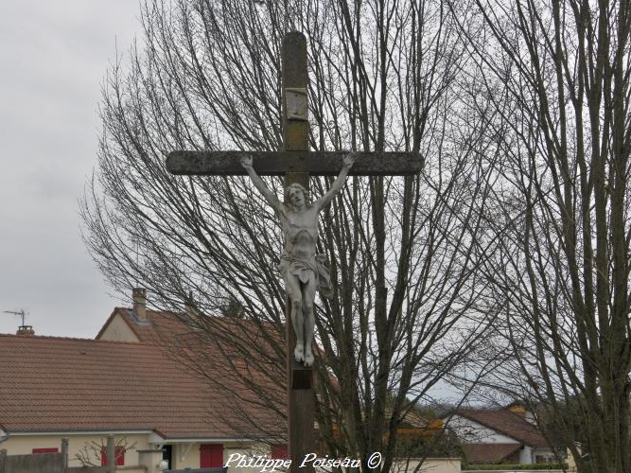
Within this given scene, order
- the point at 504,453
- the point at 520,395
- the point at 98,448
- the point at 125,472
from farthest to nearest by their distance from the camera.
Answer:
the point at 504,453, the point at 98,448, the point at 125,472, the point at 520,395

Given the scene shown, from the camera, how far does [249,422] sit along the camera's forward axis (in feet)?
34.1

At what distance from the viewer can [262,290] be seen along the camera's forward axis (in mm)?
9400

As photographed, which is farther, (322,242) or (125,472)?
(125,472)

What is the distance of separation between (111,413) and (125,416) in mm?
357

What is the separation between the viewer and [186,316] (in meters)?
9.84

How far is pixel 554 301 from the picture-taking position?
8.12 metres

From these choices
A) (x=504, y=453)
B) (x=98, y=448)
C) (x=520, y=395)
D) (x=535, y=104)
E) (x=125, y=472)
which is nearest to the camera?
(x=535, y=104)

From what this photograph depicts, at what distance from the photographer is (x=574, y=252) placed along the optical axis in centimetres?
789

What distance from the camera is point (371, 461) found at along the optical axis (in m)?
8.38

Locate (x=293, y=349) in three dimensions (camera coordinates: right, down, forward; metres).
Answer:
(-0.13, 0.67, 5.47)

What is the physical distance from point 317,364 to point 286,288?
3.62m

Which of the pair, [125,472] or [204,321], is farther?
[125,472]

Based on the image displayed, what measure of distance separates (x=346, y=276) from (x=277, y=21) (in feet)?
8.78

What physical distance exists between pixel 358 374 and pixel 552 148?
2780 millimetres

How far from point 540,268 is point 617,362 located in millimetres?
1141

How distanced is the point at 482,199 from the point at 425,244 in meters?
0.70

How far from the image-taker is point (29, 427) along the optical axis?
803 inches

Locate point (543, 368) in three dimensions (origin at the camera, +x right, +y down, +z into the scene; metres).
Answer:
(2.16, 1.25, 8.73)

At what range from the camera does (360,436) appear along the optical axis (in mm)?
8757

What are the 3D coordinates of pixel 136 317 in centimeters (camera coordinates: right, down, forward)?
(-559, 253, 2867)

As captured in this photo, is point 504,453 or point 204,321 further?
point 504,453

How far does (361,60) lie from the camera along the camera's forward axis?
9007 millimetres
